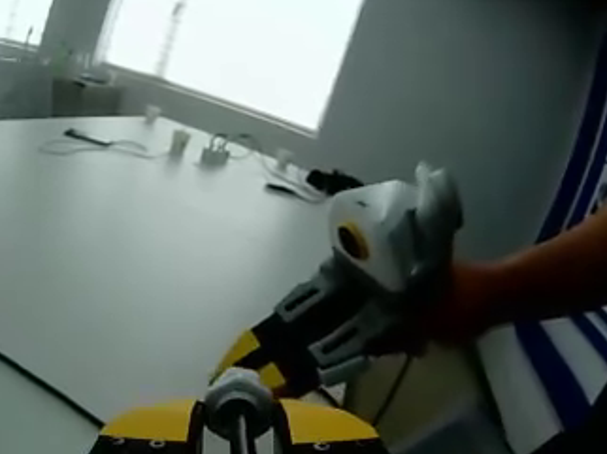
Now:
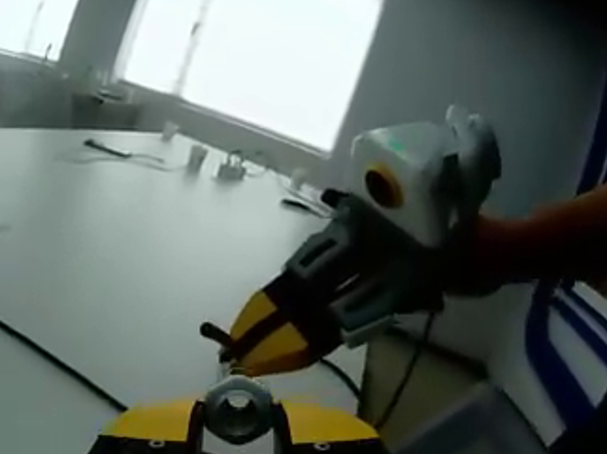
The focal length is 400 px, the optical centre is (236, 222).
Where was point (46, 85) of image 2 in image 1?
[27, 72]
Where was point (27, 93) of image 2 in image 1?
[8, 81]
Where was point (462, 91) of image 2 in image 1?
[452, 72]
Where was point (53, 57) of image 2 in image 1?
[35, 41]
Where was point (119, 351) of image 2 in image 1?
[101, 364]
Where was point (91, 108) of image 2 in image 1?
[73, 93]
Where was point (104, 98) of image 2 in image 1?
[86, 82]
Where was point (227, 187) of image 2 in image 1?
[210, 172]
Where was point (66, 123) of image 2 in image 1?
[48, 111]
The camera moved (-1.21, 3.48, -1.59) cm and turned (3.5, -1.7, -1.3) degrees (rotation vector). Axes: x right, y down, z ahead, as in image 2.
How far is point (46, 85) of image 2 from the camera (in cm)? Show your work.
Same point in image 1: (27, 72)
Lens distortion: too large to triangulate
Estimated depth ≈ 180.0 cm
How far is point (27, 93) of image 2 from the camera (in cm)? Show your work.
Same point in image 1: (8, 81)
Lens distortion: too large to triangulate
Estimated depth ≈ 172.3 cm
